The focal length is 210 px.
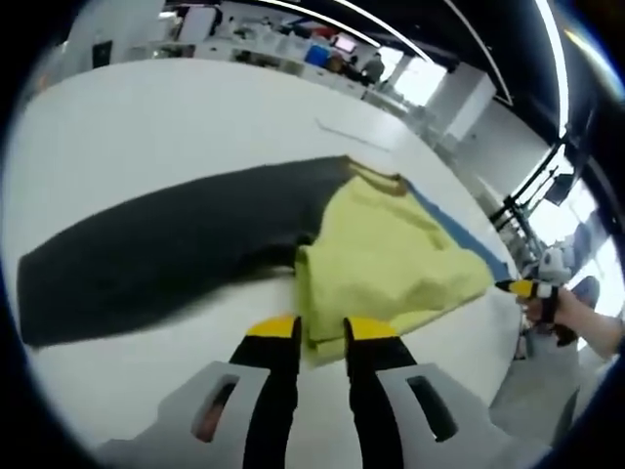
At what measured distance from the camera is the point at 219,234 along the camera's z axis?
0.485ft

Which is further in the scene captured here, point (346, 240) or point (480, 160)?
point (480, 160)

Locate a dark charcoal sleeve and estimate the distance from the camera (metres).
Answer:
(166,244), 0.122 metres

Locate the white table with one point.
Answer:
(146, 117)

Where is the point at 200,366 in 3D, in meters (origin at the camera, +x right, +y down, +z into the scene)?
(-0.072, 0.082, 0.087)

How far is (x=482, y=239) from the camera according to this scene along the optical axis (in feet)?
1.456

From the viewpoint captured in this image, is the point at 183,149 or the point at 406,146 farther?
the point at 406,146

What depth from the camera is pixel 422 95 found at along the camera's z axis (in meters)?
4.579

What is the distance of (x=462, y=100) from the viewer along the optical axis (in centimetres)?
273.5

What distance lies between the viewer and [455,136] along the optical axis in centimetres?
333.4

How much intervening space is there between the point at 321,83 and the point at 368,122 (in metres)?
1.742

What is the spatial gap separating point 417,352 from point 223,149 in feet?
1.005

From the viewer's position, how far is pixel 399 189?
1.101ft

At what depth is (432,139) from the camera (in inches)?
114.03

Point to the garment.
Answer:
(386,259)

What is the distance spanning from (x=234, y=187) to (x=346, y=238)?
12.1 cm

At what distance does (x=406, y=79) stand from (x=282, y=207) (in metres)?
7.325

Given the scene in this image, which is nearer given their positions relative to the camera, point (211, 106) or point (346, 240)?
point (346, 240)

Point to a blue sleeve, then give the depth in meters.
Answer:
[454,233], 0.352 meters

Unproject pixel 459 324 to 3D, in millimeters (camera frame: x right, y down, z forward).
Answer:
(177, 122, 200)

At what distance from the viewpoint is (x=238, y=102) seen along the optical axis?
33.2 centimetres
